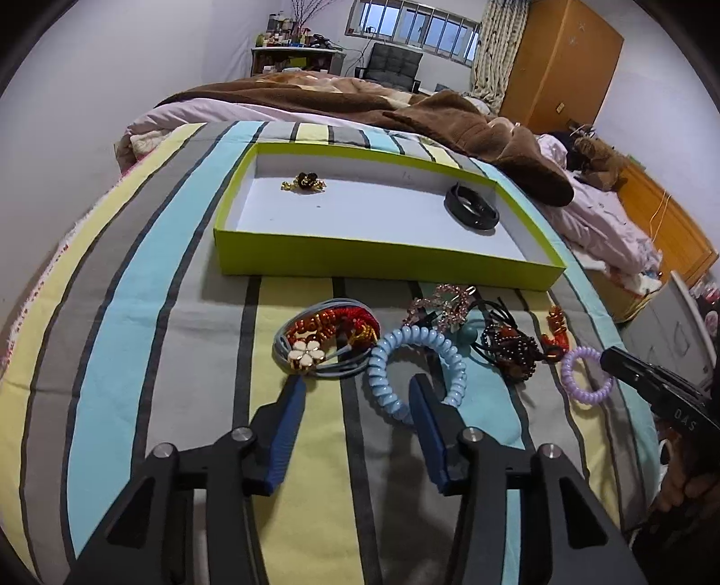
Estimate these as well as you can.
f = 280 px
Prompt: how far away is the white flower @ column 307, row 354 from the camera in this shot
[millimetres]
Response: approximately 124 mm

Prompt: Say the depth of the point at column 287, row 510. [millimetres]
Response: approximately 90 mm

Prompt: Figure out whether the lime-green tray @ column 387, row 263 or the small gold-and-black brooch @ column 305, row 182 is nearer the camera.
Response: the lime-green tray

